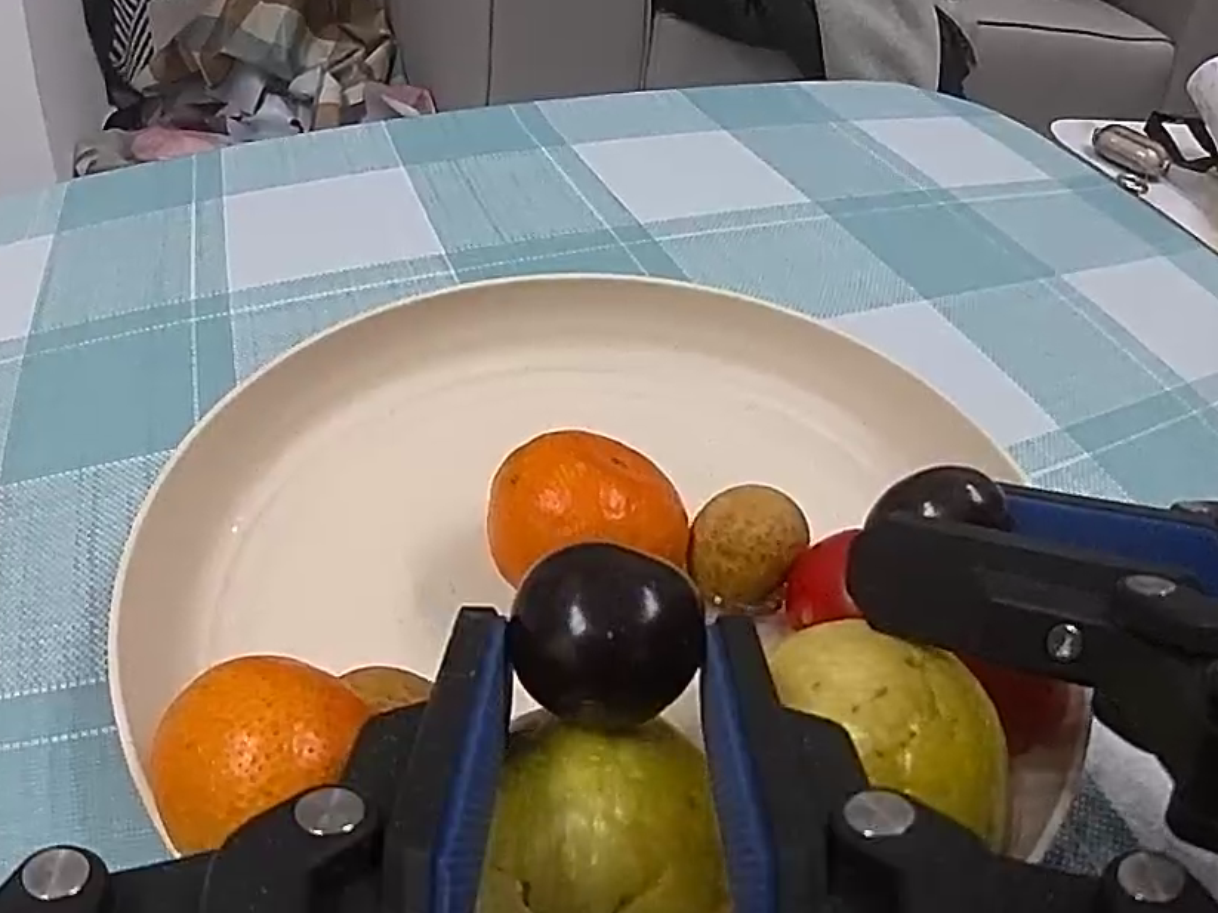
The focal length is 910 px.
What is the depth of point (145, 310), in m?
0.33
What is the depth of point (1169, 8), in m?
1.48
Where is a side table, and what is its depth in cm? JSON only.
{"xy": [1202, 200], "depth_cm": 78.3}
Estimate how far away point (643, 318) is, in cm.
30.3
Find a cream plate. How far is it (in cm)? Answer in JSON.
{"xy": [392, 422], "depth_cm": 27.3}
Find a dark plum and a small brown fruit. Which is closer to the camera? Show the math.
Dark plum: pixel (609, 642), depth ≈ 12.1 cm
Small brown fruit: pixel (749, 542), depth ≈ 21.8 cm
Compare the depths: 12.1 < 21.8
Closer: dark plum
